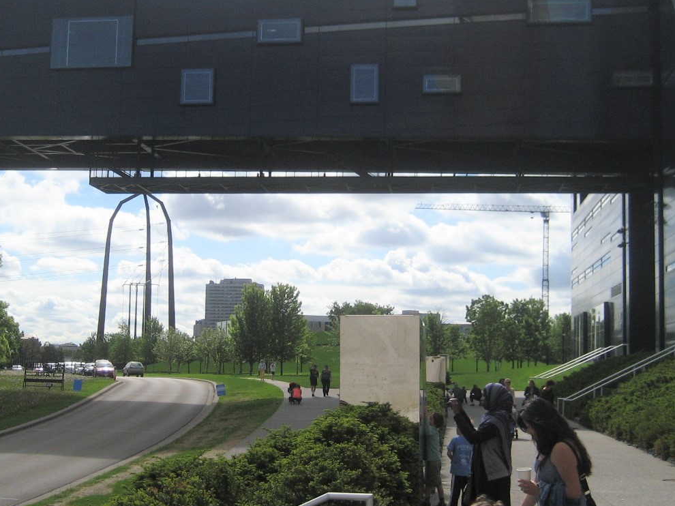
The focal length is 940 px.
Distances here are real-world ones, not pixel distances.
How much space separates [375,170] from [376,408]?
23.1m

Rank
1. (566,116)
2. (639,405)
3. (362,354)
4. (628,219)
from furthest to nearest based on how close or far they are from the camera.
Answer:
(628,219), (566,116), (639,405), (362,354)

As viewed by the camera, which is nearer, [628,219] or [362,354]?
[362,354]

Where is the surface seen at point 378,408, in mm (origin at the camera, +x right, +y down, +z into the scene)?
(592, 2284, 13806)

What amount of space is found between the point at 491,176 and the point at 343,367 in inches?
743

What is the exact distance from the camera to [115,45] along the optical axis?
34.2 meters

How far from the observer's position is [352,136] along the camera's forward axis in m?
32.9

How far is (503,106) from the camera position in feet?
107

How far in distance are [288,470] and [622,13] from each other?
97.4 ft

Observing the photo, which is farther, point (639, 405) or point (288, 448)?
point (639, 405)

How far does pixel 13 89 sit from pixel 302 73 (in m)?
10.8

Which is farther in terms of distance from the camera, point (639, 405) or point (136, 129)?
point (136, 129)

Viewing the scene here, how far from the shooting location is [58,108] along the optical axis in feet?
111

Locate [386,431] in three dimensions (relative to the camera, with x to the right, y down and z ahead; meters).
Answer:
(0.62, 2.29, 12.04)

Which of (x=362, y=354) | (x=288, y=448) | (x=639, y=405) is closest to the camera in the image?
(x=288, y=448)

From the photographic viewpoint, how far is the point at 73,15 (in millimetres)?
34949

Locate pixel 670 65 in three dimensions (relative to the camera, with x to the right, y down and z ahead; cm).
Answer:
(1121, -634, 3274)

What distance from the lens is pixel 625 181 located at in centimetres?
3663

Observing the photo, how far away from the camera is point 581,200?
2262 inches

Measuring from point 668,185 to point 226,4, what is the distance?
55.4 ft

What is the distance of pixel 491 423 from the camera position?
863 centimetres

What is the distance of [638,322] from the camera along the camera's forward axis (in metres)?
39.3

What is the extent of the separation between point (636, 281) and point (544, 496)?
34896 mm
